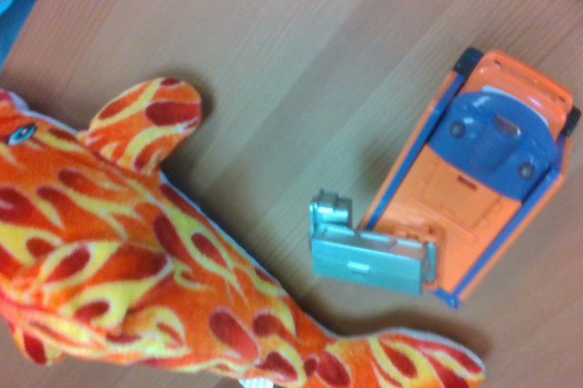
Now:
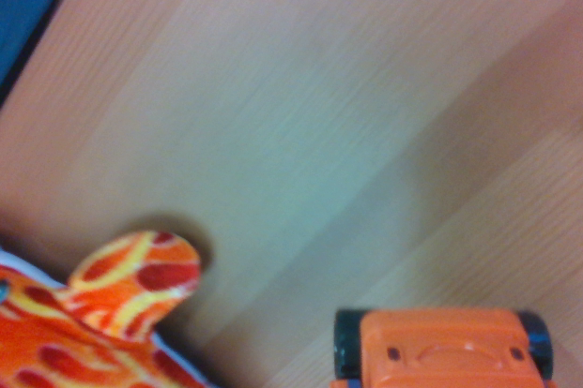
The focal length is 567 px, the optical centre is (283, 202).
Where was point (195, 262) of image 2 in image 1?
[197, 102]
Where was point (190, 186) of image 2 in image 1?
[191, 39]
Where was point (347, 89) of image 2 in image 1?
out of view
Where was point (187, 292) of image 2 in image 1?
[190, 129]
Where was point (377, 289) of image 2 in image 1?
[353, 117]
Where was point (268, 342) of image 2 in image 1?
[264, 180]
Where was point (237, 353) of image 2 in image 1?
[239, 193]
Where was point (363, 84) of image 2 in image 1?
out of view
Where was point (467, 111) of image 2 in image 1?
out of view
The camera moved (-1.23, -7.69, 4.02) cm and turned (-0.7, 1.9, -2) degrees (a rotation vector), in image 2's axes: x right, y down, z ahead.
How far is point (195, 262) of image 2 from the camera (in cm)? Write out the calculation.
In image 1: (197, 102)
Lens distortion: small
Without the rotation = (197, 102) rotated by (0.7, -1.9, 2) degrees = (181, 91)
Shift in y = 91 - 262 = -171 px
Pixels from centre = 91 - 202 = -111 px
Depth = (focal length * move down - pixels from centre * move ahead) / shift = (567 * (-7.69) - (-111) * 4.02) / (-171) = (-4360.23 - (-446.22)) / (-171) = -3914.01 / (-171) = 22.9 cm
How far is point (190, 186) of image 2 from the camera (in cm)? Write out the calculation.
In image 1: (191, 39)
Lens distortion: small
Without the rotation = (191, 39) rotated by (0.7, -1.9, 2) degrees = (177, 27)
Shift in y = 27 - 186 = -159 px
Pixels from centre = 27 - 202 = -175 px
Depth = (focal length * move down - pixels from centre * move ahead) / shift = (567 * (-7.69) - (-175) * 4.02) / (-159) = (-4360.23 - (-703.5)) / (-159) = -3656.73 / (-159) = 23.0 cm
